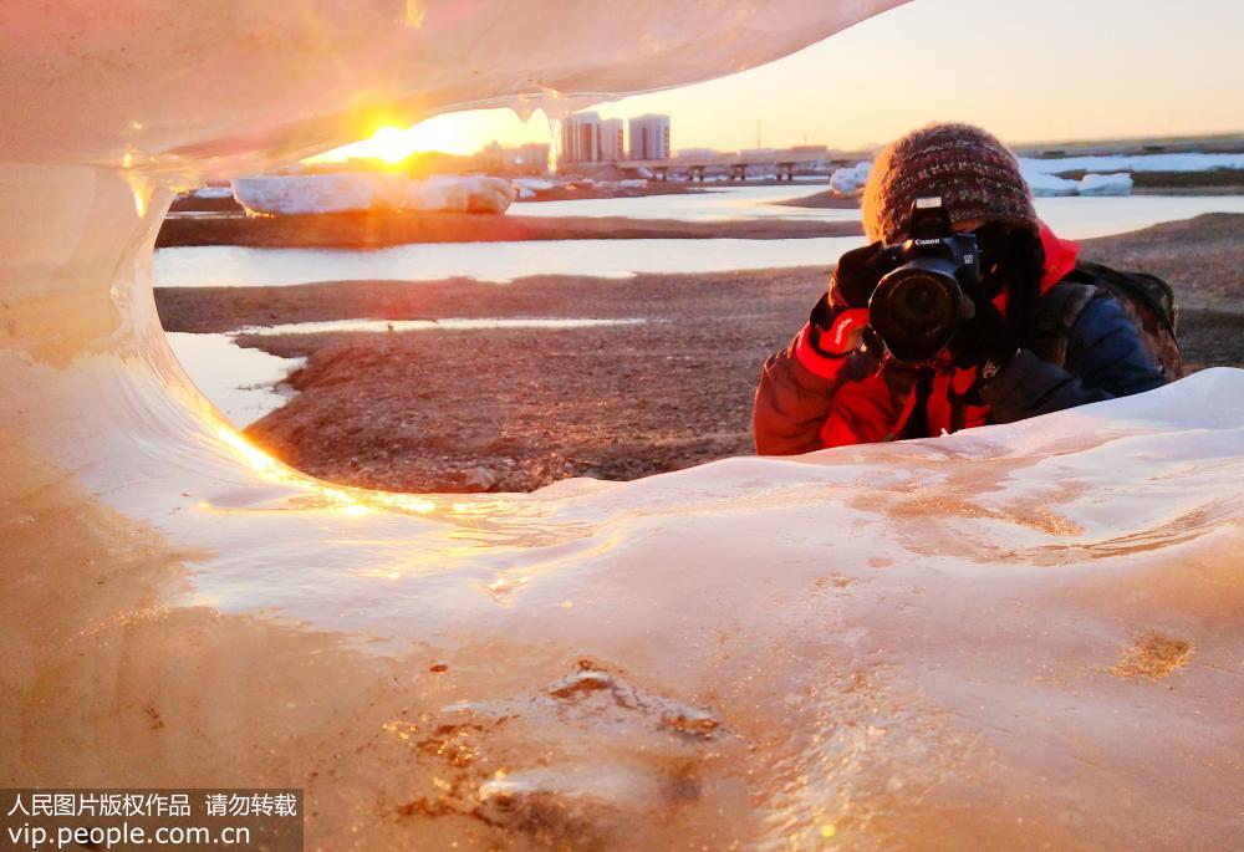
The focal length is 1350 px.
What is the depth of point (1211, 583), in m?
1.178
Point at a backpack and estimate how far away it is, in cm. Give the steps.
Position in the image: (1133, 304)
Endpoints: (1043, 311), (1178, 321)
Span in pixels = √((1178 - 1043)² + (321 - 311)²) = 135 px
True span ≈ 20.5 cm
Depth = focal length × true span / span in pixels = 1350 × 20.5 / 135 = 205.0 cm
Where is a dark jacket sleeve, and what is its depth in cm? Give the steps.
Position in the image: (1082, 371)
Endpoints: (989, 404), (1142, 342)
Span in pixels = √((1142 - 989)² + (404 - 342)²) = 165 px
True span ≈ 22.8 cm
Depth = focal length × true span / span in pixels = 1350 × 22.8 / 165 = 186.5 cm
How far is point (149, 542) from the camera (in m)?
1.290
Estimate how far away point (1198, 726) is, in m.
1.078
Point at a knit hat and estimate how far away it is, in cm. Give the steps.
Position in the image: (947, 177)
Endpoints: (865, 185), (1021, 175)
Span in pixels = √((1021 - 865)² + (185 - 175)²) = 156 px
True span ≈ 23.1 cm
Depth = focal length × true span / span in pixels = 1350 × 23.1 / 156 = 199.9 cm
